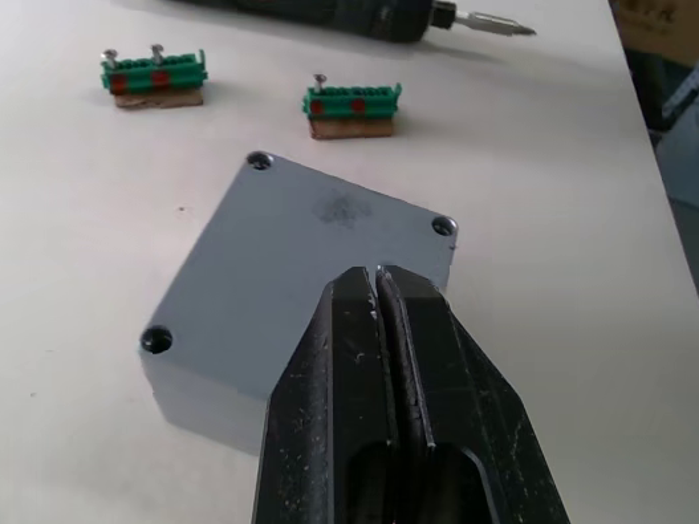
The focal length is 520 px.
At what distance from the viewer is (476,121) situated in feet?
0.94

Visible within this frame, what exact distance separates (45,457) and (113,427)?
0.02 m

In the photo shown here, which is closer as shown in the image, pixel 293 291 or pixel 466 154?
pixel 293 291

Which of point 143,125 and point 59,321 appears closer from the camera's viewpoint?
point 59,321

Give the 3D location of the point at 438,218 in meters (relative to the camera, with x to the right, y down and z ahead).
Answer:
(0.029, -0.014, 0.172)

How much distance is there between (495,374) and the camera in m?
0.07

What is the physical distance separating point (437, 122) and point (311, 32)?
0.10 metres

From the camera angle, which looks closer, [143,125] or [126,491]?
[126,491]

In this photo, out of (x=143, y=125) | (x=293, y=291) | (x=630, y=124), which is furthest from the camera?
(x=630, y=124)

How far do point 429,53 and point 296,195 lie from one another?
0.633 ft

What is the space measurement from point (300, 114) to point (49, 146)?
119 mm

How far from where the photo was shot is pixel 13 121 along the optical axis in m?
0.23

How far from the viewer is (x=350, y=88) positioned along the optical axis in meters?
0.26

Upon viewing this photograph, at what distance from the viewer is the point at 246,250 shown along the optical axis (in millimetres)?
149

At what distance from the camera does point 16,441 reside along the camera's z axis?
0.528 ft

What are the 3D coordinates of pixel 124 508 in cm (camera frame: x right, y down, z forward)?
(-6.8, 7.5, 15.7)

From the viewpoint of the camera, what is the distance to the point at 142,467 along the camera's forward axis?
0.16 meters

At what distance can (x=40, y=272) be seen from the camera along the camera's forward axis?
0.19m

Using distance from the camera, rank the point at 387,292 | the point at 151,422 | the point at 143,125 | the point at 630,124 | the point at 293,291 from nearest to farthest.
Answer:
the point at 387,292
the point at 293,291
the point at 151,422
the point at 143,125
the point at 630,124

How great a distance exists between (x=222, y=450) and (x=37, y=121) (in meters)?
0.17

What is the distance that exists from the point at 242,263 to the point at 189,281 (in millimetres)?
15

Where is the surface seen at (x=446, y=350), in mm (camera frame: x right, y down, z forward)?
(13, 11, 69)

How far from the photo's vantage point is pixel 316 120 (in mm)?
257
